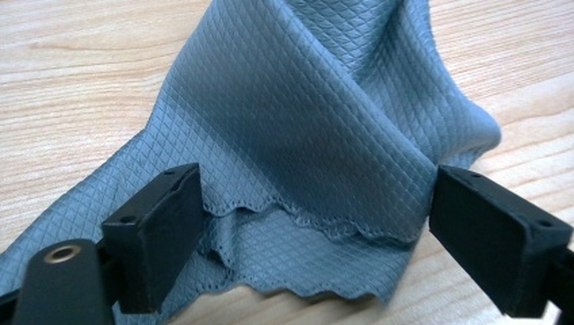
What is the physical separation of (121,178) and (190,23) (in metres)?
0.101

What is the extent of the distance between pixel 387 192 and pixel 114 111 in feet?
0.378

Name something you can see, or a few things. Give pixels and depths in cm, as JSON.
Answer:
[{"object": "cloth", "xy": [312, 136], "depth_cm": 8.9}]

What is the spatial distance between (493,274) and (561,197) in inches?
3.44

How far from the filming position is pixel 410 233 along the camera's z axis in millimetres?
84

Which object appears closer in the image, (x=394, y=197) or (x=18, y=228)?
(x=394, y=197)

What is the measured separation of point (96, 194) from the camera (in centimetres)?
8.8

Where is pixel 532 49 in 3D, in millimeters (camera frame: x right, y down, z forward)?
(141, -64, 166)

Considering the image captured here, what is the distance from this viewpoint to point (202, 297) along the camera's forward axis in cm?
9.5

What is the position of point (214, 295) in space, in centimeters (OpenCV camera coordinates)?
(-2.3, 4.4, 9.6)

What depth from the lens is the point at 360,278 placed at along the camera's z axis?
9.5cm

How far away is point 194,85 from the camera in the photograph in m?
0.086

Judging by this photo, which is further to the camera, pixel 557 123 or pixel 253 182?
pixel 557 123

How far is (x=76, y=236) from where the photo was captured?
0.273 feet

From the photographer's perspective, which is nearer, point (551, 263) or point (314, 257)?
point (551, 263)

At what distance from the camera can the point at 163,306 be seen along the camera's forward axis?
0.092m

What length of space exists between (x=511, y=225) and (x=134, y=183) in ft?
0.328

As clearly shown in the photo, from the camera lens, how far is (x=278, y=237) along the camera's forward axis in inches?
4.14
